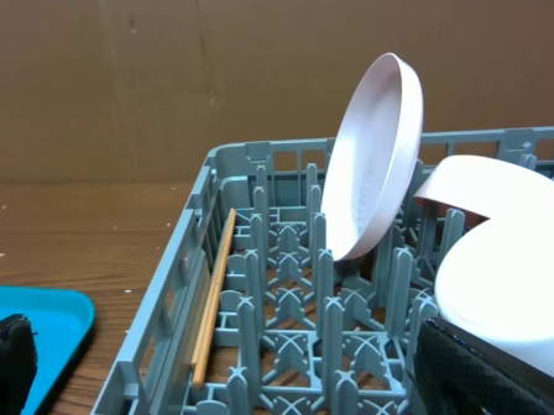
Of the white bowl near <377, 143> and the dish rack near <303, 363>, the one with less distance to the fingertips is the dish rack.
Measured at the fingertips, my distance to the thin wooden stick near <220, 264> is 30 cm.
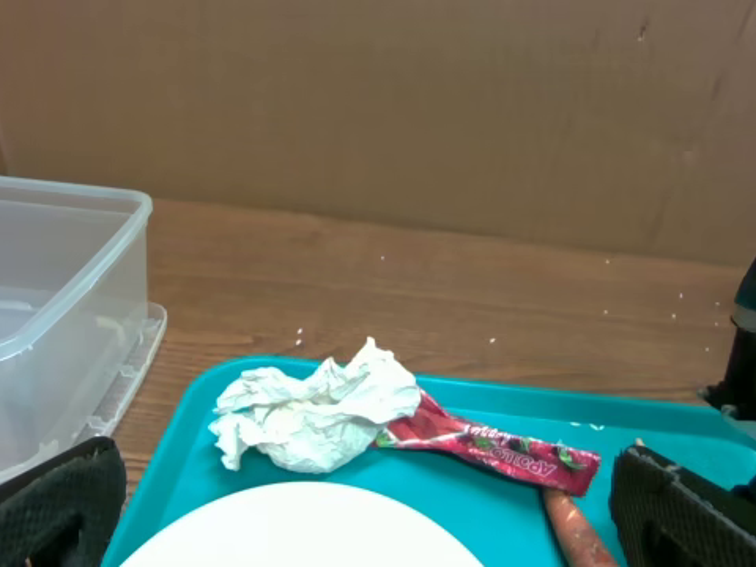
Measured at the fingertips, my distance to the red wrapper near <552, 465> is 22 cm.
